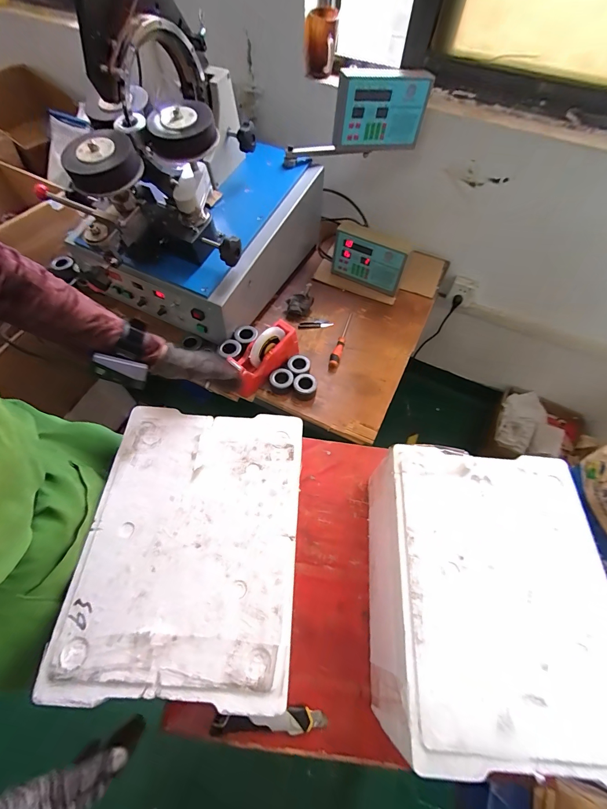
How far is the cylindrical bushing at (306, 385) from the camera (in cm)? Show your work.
Endpoints: (305, 373), (305, 401)
True size ≈ 7.2 cm
Size in pixels = 401 - 373 = 28 px
Focal length ≈ 330 px
Depth = focal length * true size / size in pixels = 330 * 7.2 / 28 = 84.9 cm
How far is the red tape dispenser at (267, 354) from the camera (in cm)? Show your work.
Endpoints: (236, 388), (296, 330)
True size ≈ 21.4 cm
Size in pixels = sqrt((296 - 236)^2 + (388 - 330)^2) = 83 px
Depth = focal length * true size / size in pixels = 330 * 21.4 / 83 = 85.1 cm
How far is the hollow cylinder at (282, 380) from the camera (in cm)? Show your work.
Endpoints: (281, 367), (281, 394)
True size ≈ 7.0 cm
Size in pixels = 394 - 367 = 27 px
Depth = focal length * true size / size in pixels = 330 * 7.0 / 27 = 85.6 cm
